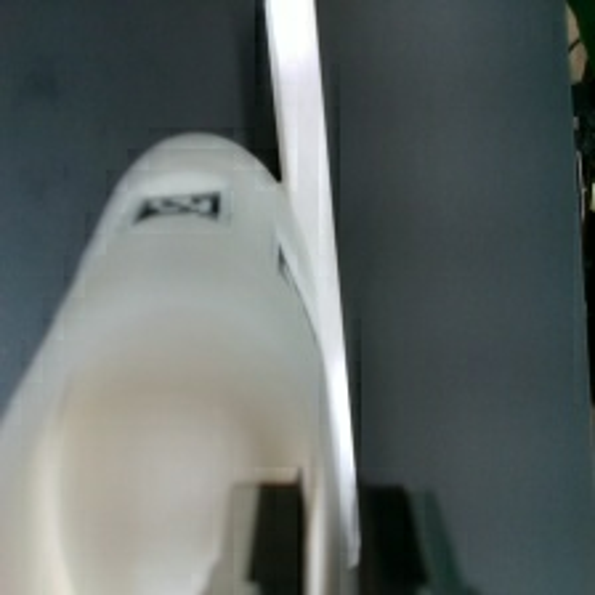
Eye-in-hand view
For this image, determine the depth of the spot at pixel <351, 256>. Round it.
24 centimeters
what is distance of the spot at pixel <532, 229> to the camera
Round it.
26 centimeters
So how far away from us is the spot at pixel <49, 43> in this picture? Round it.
21 centimeters
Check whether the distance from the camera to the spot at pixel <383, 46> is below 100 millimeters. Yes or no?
no
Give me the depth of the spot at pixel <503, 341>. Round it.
26 centimeters
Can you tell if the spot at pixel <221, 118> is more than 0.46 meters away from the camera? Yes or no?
no
